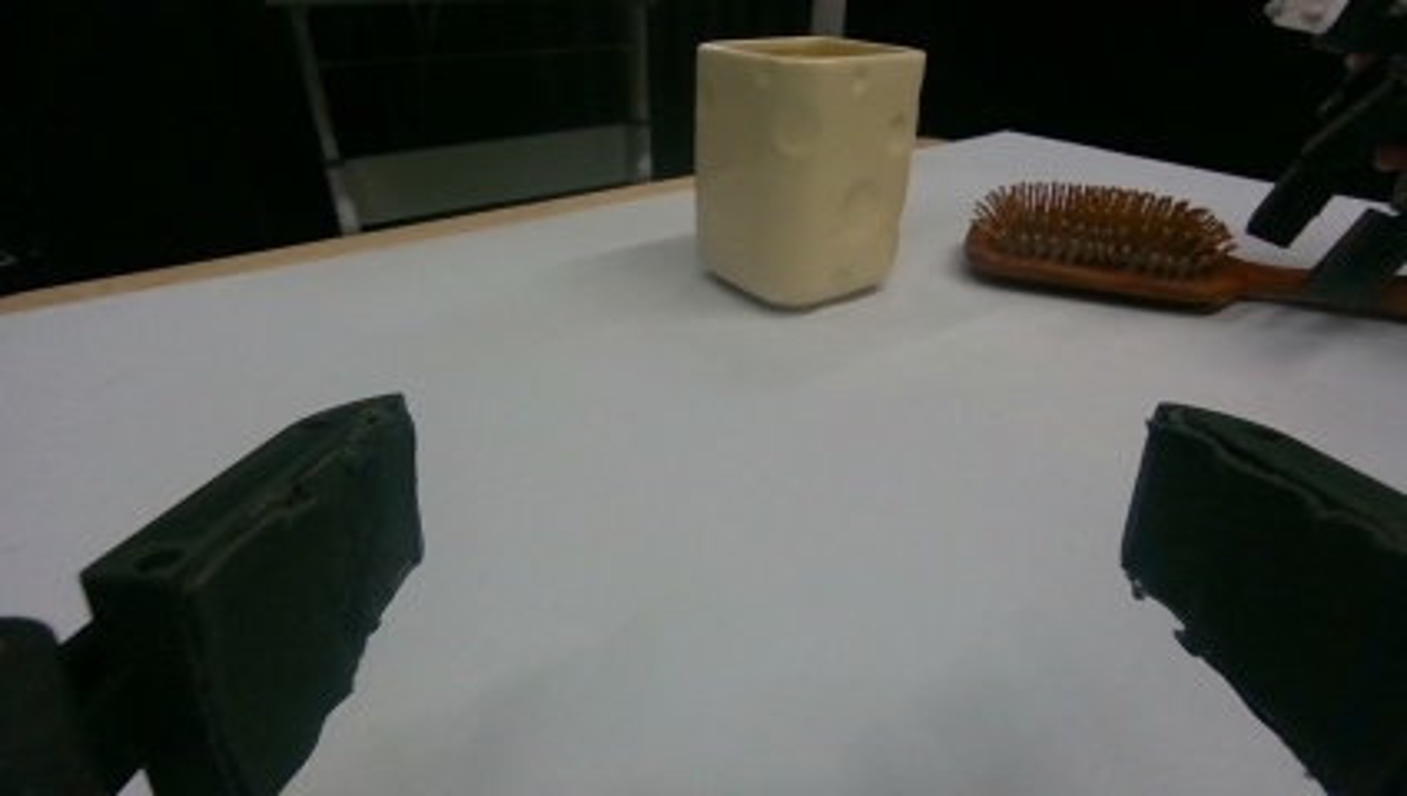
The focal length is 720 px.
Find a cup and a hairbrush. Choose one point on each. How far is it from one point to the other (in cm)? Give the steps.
Cup: pixel (808, 97), depth ≈ 29.0 cm
Hairbrush: pixel (1093, 240), depth ≈ 35.9 cm
Offset in the image plane ≈ 15.9 cm
Depth offset = 35.9 - 29.0 = 6.9 cm
Distance = √(offset in the image plane² + depth offset²) = √(15.9² + 6.9²) = 17.3 cm
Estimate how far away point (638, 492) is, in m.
0.229
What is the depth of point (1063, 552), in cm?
20.7
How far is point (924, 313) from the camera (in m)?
0.346
